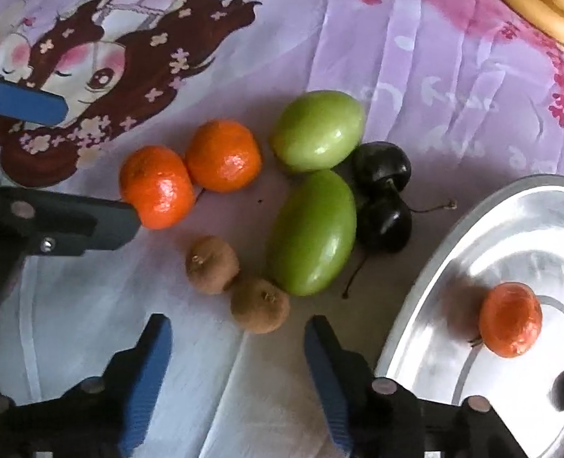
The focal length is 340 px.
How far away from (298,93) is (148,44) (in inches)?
4.50

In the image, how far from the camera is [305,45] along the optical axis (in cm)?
18.7

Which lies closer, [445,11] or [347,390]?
[347,390]

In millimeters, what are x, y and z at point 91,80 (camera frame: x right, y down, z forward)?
(-131, -107, 191)

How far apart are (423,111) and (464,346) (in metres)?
0.130

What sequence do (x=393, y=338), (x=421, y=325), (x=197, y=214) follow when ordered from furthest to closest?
(x=197, y=214), (x=421, y=325), (x=393, y=338)

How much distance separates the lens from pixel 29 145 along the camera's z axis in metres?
0.182

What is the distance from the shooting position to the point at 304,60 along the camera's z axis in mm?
184

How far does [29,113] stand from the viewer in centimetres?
13.3

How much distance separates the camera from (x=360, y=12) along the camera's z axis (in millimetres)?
193

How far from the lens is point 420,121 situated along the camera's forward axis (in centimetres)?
17.4

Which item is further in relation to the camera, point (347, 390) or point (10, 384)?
point (10, 384)

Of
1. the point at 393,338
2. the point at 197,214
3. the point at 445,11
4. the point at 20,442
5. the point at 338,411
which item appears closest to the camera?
the point at 20,442

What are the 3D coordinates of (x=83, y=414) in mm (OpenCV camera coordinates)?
(-45, 44, 59)

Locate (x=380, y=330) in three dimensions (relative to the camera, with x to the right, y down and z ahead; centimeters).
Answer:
(4.8, 4.8, 15.0)

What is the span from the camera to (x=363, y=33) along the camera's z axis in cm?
18.9

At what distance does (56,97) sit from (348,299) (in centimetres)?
18.7

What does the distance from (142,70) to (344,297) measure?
18.5cm

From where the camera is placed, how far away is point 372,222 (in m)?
0.147

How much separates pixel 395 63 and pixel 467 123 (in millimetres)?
58

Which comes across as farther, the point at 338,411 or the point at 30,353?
the point at 30,353

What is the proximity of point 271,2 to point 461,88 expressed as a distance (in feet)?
0.461

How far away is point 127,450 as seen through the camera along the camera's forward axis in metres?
0.057
